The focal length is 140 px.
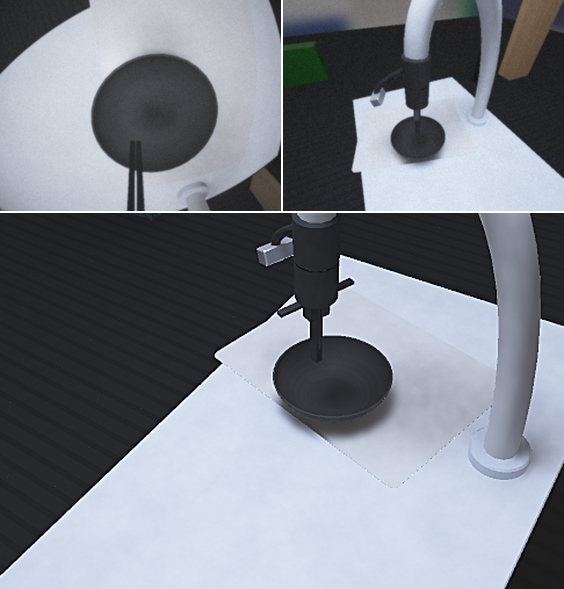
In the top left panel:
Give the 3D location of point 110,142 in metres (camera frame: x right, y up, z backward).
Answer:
(-0.048, -0.061, -0.229)

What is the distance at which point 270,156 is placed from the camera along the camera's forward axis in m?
0.33

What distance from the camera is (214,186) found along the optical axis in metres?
0.34

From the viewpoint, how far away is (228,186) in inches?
13.62

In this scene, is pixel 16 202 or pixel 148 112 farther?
pixel 16 202

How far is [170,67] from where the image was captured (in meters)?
0.20

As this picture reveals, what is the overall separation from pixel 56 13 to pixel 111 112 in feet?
2.98

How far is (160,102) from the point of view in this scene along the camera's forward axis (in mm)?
239

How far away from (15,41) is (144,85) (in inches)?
45.51

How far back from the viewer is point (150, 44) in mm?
211

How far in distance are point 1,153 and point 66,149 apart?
0.944ft

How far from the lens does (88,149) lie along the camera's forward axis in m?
0.27

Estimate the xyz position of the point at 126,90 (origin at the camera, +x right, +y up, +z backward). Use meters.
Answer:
(-0.022, 0.023, -0.225)

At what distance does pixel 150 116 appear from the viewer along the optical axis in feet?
0.81

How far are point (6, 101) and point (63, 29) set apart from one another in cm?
22.2

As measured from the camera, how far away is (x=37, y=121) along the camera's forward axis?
24.7 centimetres

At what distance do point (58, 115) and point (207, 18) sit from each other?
329 millimetres

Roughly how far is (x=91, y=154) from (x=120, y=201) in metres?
0.18

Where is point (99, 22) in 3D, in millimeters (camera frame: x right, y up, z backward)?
(-66, 132, -195)
